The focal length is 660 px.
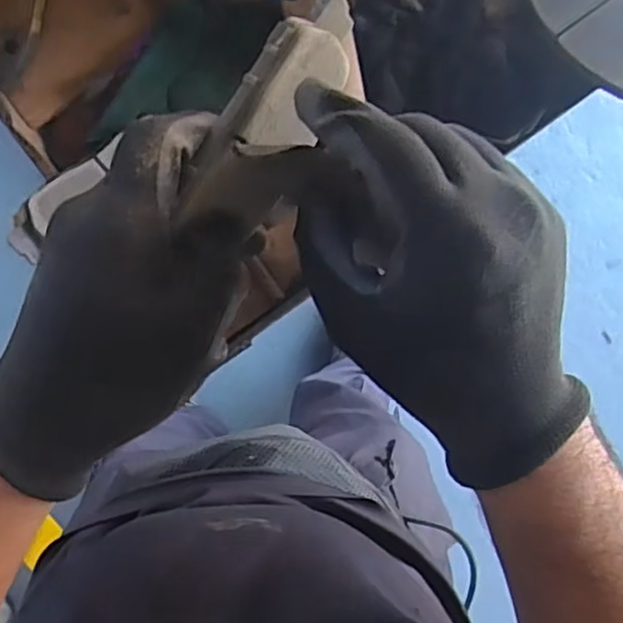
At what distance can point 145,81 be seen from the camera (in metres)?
0.469

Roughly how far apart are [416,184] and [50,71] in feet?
1.135

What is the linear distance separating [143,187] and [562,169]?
3.973 ft

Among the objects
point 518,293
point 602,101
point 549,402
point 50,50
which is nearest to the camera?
point 518,293

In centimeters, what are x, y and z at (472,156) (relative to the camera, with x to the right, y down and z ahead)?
(5.6, -5.4, 23.6)

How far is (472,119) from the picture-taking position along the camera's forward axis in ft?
1.520

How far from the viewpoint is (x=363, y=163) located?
0.231 metres

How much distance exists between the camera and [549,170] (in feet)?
4.263

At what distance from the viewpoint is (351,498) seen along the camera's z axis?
52.1 cm

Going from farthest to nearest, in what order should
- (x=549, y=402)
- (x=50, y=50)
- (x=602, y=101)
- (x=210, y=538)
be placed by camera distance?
1. (x=602, y=101)
2. (x=50, y=50)
3. (x=210, y=538)
4. (x=549, y=402)

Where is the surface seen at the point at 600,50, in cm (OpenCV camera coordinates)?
(19.1, -17.2, 45.0)

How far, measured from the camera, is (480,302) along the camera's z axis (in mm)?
224

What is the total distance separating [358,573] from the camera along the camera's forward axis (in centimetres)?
33.5

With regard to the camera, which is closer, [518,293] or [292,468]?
[518,293]

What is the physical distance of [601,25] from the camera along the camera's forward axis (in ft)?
1.487

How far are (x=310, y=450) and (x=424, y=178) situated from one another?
1.137 ft

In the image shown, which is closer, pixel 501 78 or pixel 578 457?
pixel 578 457

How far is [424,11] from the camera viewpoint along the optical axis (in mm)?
478

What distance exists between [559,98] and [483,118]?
0.052 metres

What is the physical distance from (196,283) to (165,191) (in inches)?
1.44

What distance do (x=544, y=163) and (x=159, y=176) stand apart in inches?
46.63

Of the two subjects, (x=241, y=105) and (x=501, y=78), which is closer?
(x=241, y=105)

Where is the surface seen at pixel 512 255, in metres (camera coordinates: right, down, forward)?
(0.066, -0.018, 0.223)
